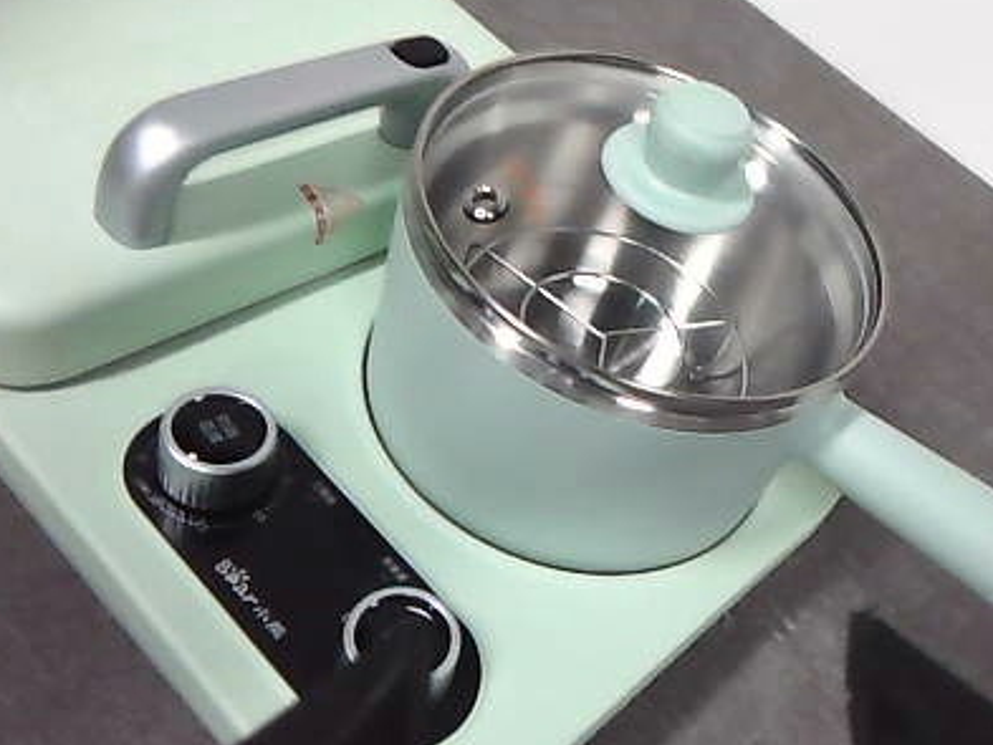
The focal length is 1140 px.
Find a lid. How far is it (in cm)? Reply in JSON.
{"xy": [643, 296], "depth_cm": 40.4}
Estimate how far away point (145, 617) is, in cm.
31.7
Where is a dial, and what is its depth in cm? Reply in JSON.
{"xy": [221, 435], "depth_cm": 33.6}
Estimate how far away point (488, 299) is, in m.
0.31
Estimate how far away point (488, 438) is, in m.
0.33
